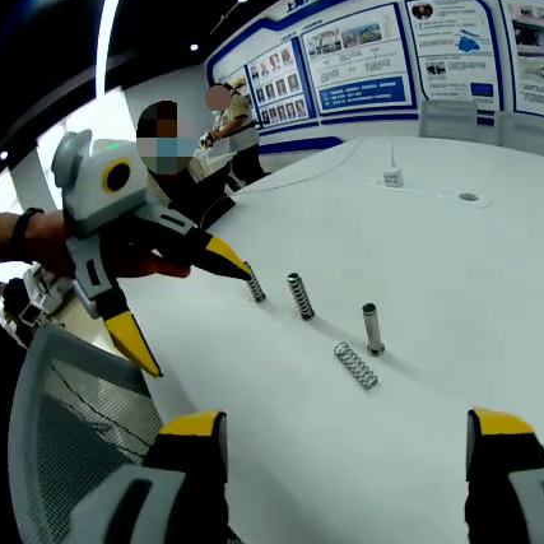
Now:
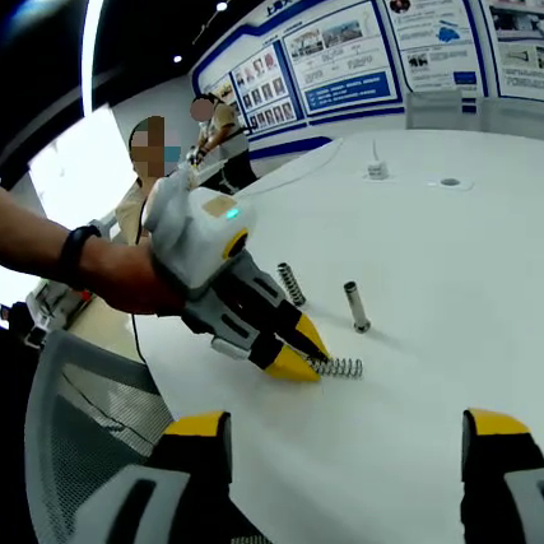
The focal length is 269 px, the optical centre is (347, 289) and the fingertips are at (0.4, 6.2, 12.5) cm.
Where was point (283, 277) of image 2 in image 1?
[293, 288]
